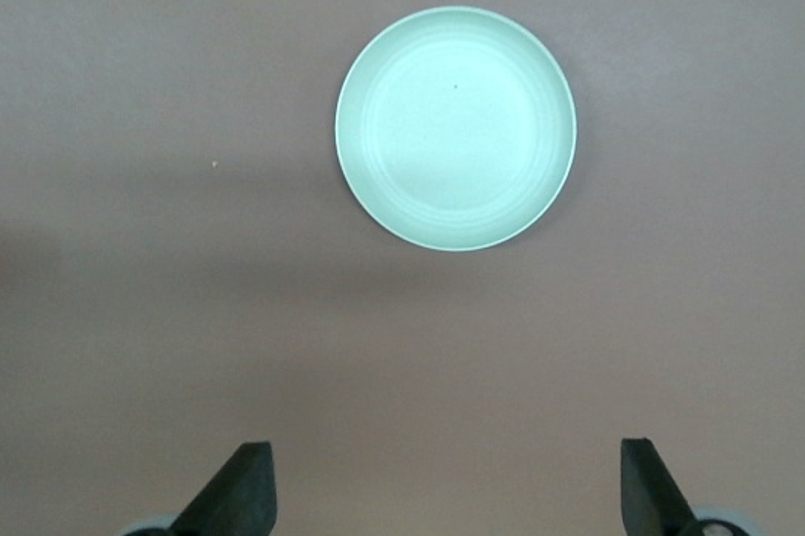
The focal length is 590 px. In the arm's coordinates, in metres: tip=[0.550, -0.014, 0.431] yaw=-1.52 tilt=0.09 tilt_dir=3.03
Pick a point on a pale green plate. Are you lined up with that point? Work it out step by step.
Pale green plate: at (454, 126)
Going straight down, the gripper lands at: (477, 212)
Offset right in the image ≈ -0.022 m
Offset up in the image ≈ 0.083 m
Image right, in the arm's axes = (cos(yaw), sin(yaw)) = (cos(-1.52), sin(-1.52)) = (0.051, -0.999)
Image up, in the arm's axes = (-sin(yaw), cos(yaw)) = (0.999, 0.051)
Move = offset right × image right + offset up × image up = -0.022 × (0.051, -0.999) + 0.083 × (0.999, 0.051) = (0.082, 0.026) m
Target = tip + move = (0.550, -0.014) + (0.082, 0.026) = (0.632, 0.012) m
Distance to move = √(0.082² + 0.026²) = 0.086 m
Lined up (within 0.02 m)? 0.086 ≥ 0.02, so no
